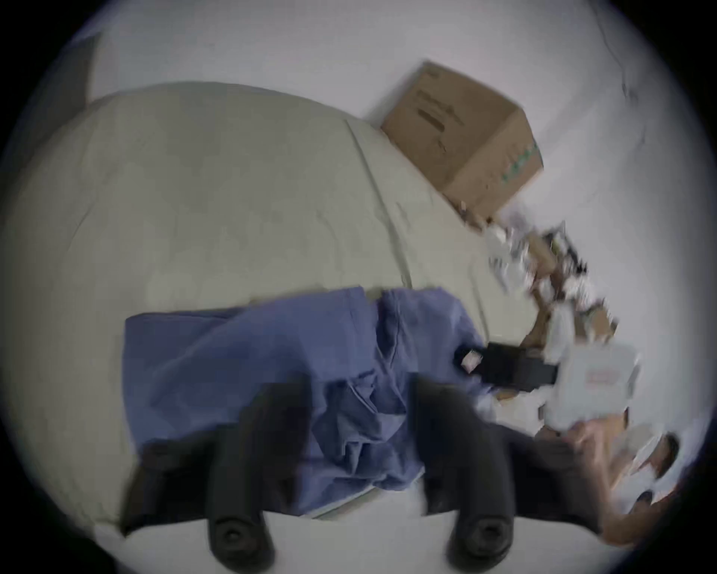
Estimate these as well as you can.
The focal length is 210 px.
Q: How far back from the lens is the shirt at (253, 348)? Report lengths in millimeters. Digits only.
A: 147
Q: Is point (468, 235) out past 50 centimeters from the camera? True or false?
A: True
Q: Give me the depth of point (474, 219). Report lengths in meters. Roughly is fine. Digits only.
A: 0.95
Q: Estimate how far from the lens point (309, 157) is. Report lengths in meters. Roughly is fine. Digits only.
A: 0.37
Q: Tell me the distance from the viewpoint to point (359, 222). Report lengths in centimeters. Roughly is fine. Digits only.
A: 34
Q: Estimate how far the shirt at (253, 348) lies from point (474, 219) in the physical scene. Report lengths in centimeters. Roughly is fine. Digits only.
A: 112
